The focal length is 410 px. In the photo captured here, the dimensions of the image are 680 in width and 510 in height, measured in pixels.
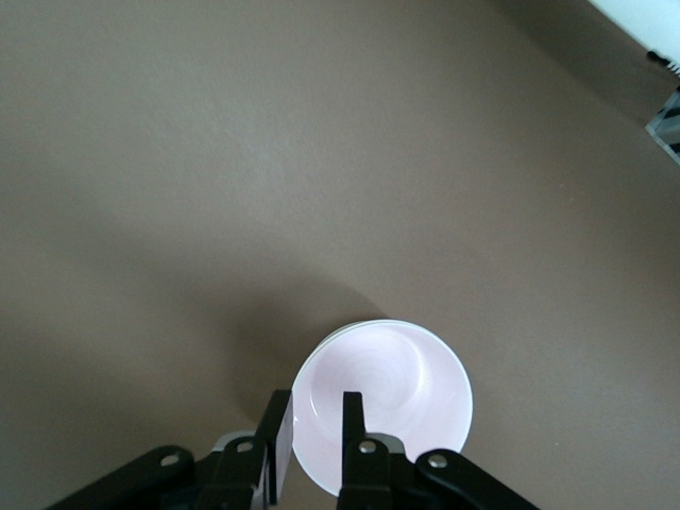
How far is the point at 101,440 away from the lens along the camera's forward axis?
11.09 inches

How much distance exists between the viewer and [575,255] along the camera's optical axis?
0.33 meters

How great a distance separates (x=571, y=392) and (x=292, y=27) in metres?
0.35

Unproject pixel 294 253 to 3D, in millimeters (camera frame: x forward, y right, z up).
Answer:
(292, -34, 4)

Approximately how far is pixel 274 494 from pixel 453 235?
8.96 inches

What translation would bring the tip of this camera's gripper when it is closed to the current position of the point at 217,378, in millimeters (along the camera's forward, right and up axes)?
(127, -79, -22)

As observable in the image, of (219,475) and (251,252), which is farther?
(251,252)

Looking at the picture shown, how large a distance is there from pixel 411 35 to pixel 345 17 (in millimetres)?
48

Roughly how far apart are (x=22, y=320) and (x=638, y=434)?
0.48m

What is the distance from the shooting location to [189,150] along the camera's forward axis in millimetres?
275

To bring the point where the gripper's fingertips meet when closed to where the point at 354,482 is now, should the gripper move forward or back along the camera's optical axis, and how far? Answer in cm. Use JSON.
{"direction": "back", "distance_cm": 6.8}

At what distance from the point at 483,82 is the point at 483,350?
203 millimetres

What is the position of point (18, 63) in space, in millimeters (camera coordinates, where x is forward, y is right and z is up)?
(254, -202, 122)

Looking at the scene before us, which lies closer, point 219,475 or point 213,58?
point 219,475

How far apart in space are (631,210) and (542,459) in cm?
21.6

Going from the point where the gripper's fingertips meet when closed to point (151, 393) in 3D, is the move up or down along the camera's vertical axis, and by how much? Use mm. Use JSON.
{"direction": "down", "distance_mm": 31}

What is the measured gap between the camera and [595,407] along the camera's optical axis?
341 mm

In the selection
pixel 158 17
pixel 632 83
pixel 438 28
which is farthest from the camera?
pixel 632 83

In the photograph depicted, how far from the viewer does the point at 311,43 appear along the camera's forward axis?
281mm

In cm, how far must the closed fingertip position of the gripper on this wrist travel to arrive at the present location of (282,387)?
14.2

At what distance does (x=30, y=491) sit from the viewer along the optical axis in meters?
0.28

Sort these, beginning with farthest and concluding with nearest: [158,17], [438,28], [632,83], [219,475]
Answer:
[632,83] → [438,28] → [158,17] → [219,475]

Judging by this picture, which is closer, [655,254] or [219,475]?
[219,475]

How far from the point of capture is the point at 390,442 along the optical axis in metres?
0.14

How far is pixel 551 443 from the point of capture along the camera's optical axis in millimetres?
338

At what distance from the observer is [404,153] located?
0.979 feet

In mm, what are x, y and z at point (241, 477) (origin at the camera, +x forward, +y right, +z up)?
(100, -25, -53)
